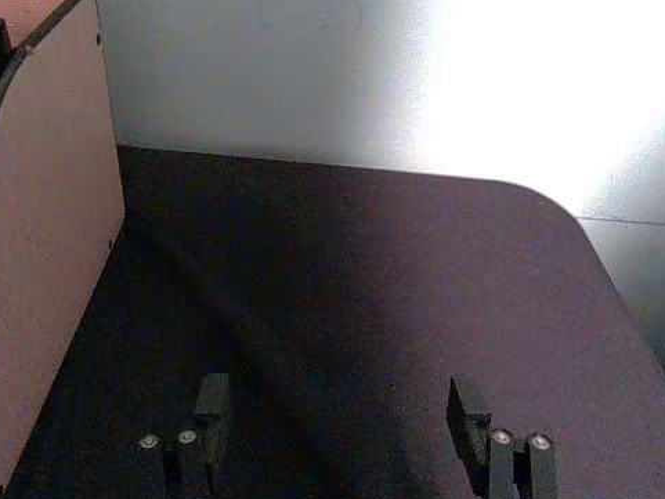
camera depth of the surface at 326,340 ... 281mm
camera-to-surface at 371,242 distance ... 338mm
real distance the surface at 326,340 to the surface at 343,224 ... 90mm
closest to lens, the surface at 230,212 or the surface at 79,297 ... The surface at 79,297
